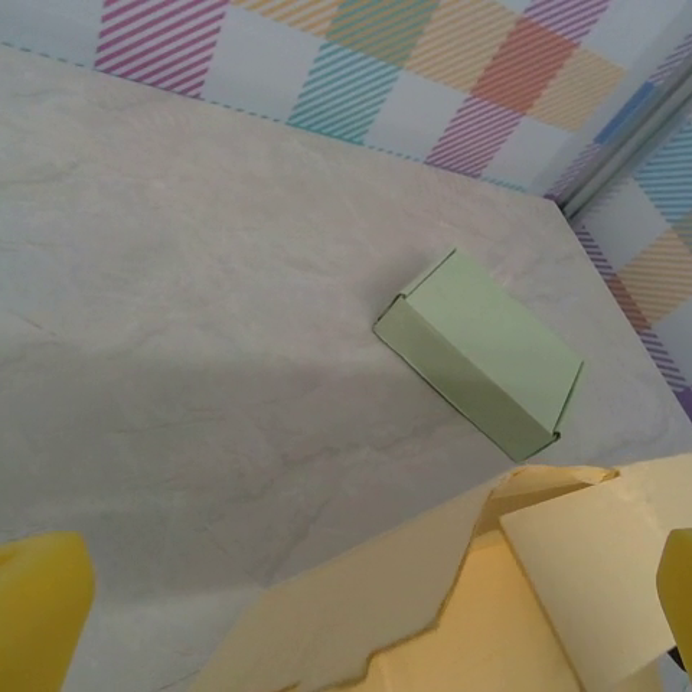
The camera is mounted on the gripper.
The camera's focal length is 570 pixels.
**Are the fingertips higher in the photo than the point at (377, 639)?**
yes

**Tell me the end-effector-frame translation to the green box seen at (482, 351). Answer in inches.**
right 3.2 inches; down 4.3 inches; forward 11.7 inches

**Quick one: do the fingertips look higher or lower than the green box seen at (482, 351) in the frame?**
lower

